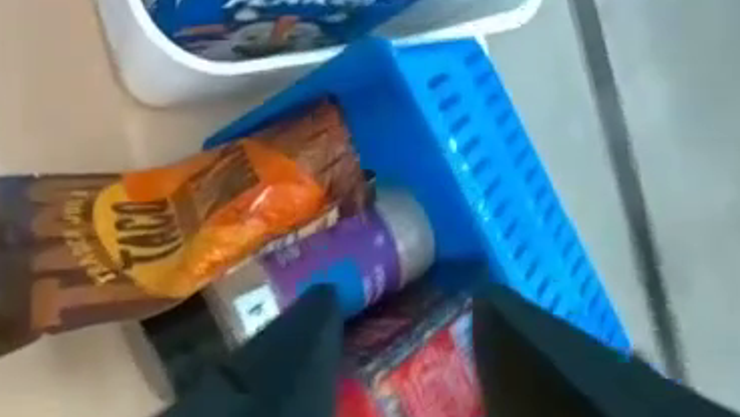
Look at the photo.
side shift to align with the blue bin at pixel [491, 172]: 3.0 centimetres right
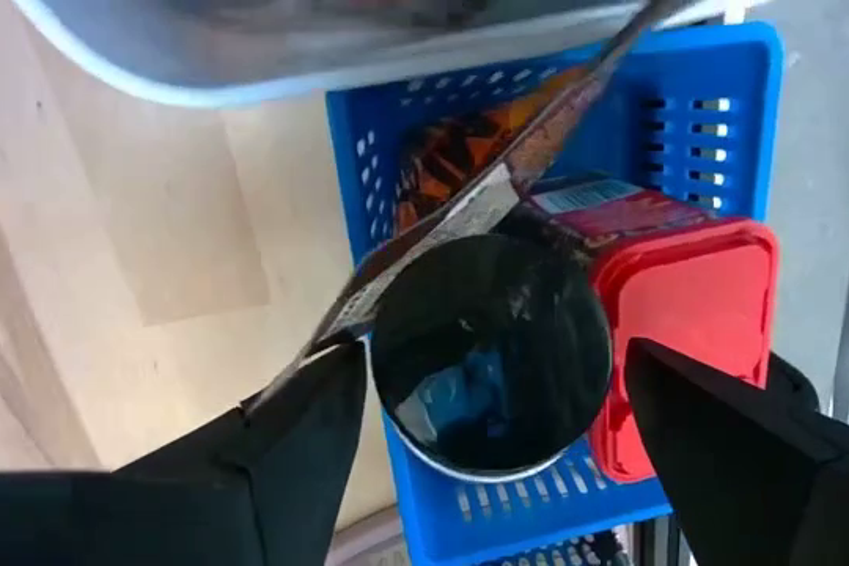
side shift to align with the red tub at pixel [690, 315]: 4.3 centimetres right
